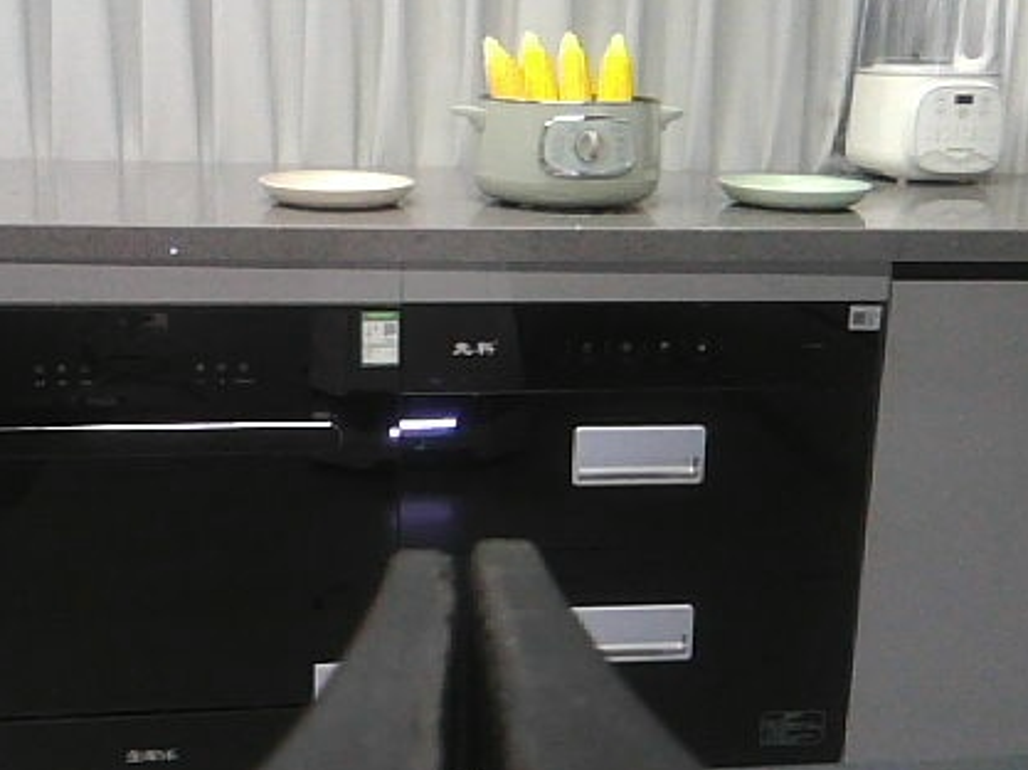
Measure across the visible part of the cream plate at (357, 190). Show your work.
Real span: about 17.9 cm
Endpoints: (265, 190), (410, 190)
Apparent span = 410 - 265 = 145 px
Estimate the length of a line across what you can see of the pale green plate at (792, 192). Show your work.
Real span: about 18.5 cm
Endpoints: (723, 192), (871, 192)
Apparent span = 871 - 723 = 148 px
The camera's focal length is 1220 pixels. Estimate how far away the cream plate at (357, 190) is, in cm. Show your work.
Depth = focal length * real span / apparent span = 1220 * 17.9 / 145 = 150.6 cm
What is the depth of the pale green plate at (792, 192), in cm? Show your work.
Depth = focal length * real span / apparent span = 1220 * 18.5 / 148 = 152.5 cm
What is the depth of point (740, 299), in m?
1.45
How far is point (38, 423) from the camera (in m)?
1.38
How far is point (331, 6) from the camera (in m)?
1.92
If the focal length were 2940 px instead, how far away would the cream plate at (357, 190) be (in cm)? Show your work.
Depth = focal length * real span / apparent span = 2940 * 17.9 / 145 = 362.9 cm
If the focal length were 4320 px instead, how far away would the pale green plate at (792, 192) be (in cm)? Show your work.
Depth = focal length * real span / apparent span = 4320 * 18.5 / 148 = 540.0 cm
